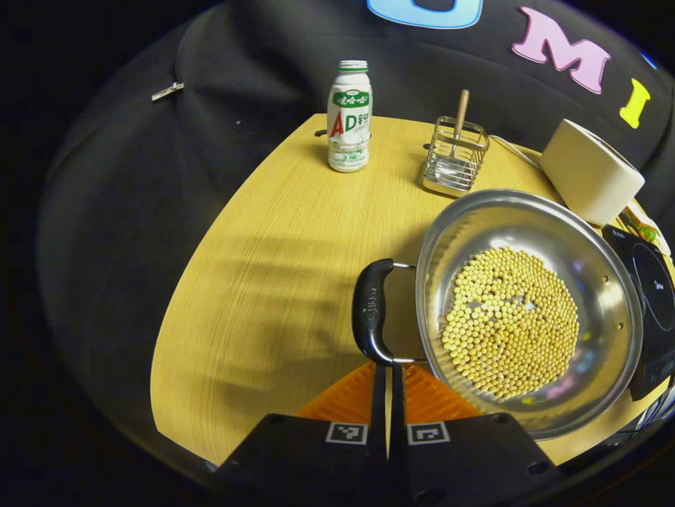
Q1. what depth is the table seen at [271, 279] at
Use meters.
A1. 0.235

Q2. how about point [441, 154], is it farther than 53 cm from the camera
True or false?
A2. false

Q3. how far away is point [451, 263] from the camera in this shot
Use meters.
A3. 0.217

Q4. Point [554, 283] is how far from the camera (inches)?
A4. 7.7

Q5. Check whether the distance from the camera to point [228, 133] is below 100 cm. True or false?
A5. true

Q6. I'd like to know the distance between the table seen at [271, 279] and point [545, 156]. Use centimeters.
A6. 60.5

